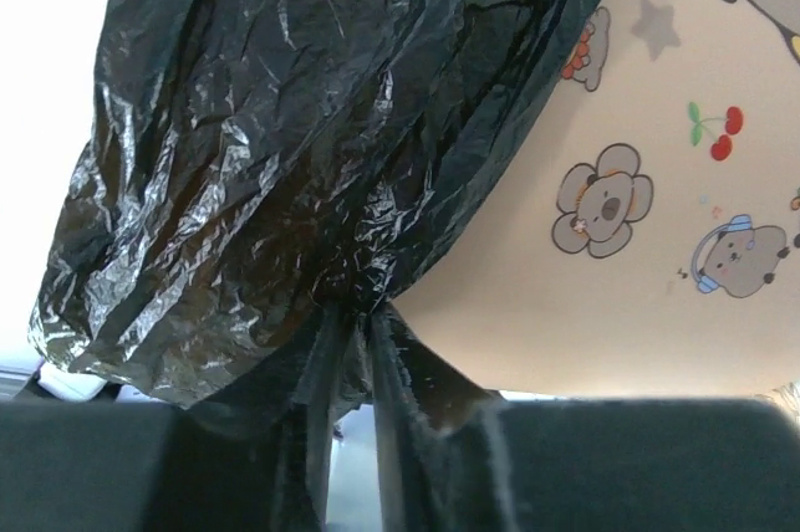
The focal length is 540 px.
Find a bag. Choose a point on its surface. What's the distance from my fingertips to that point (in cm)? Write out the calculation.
Where the fingertips would meet: pixel (354, 306), depth ≈ 14.9 cm
Bag: pixel (327, 66), depth ≈ 10.8 cm
Forward = object depth − fingertip depth = 10.8 − 14.9 = -4.1 cm
Right of the fingertips ≈ -0.5 cm
Down from the fingertips ≈ -5.3 cm
Distance = √(forward² + right² + down²) = √((-4.1)² + (-0.5)² + (-5.3)²) = 6.7 cm
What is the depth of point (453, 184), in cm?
11.5
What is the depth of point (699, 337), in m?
0.17
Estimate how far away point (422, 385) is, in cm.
8.2
